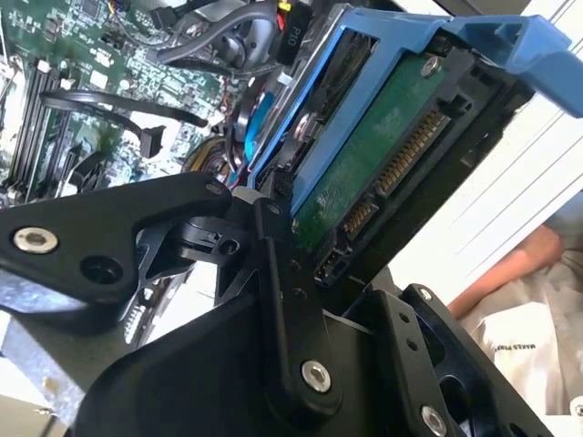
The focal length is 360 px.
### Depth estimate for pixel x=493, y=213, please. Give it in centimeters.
roughly 43.3 centimeters

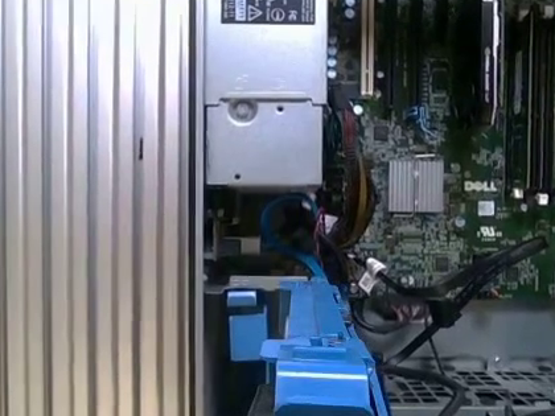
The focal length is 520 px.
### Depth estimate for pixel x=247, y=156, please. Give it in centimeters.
roughly 28.2 centimeters

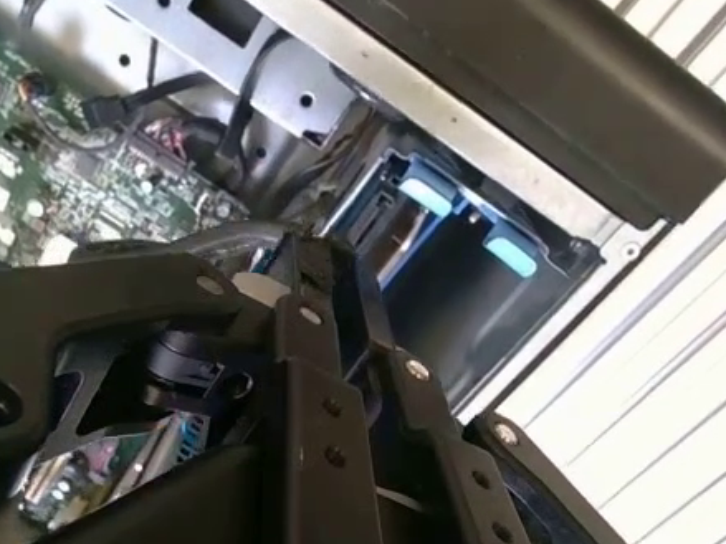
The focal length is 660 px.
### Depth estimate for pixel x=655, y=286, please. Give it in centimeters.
roughly 37.3 centimeters

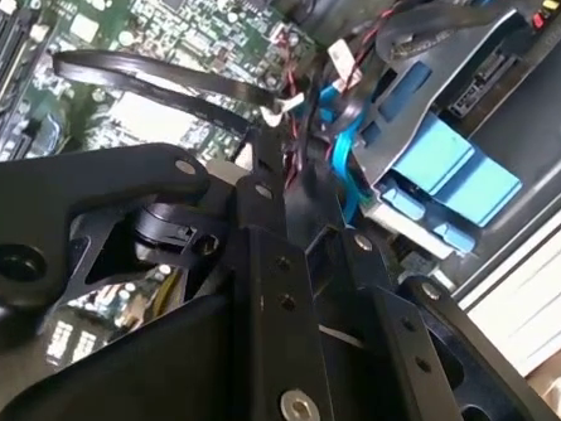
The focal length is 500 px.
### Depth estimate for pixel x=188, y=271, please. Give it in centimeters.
roughly 11.2 centimeters

